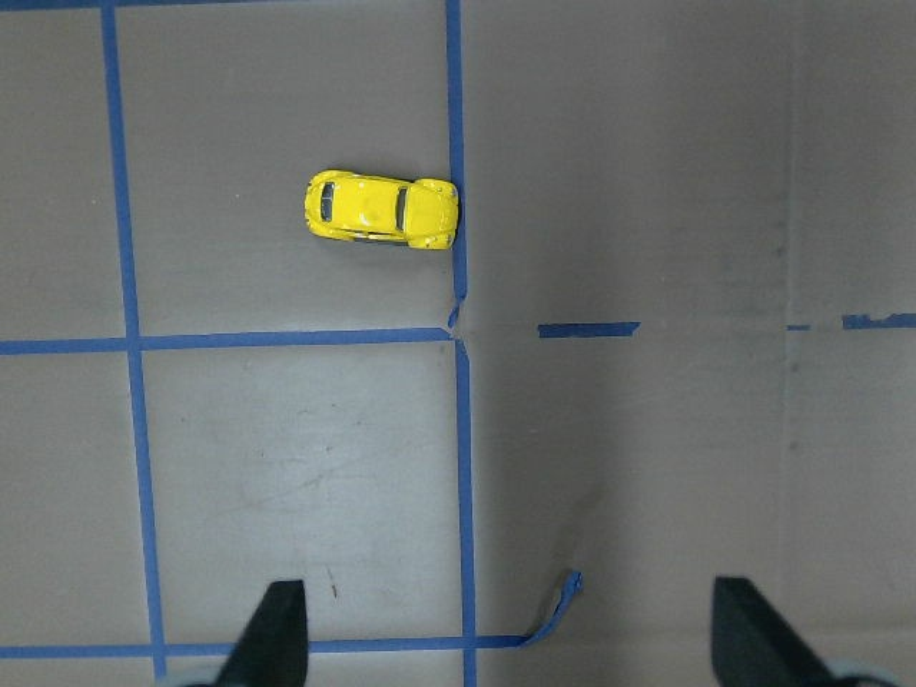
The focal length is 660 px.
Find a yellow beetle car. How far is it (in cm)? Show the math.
Pixel: (351, 206)
Opposite edges: (306, 202), (457, 216)
Span in pixels = √((457 - 306)² + (216 - 202)²) = 152 px
True span ≈ 10.4 cm
Distance = focal length × true span / span in pixels = 660 × 10.4 / 152 = 45.2 cm
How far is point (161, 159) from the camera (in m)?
0.476
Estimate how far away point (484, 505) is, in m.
0.503
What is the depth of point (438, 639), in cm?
51.5
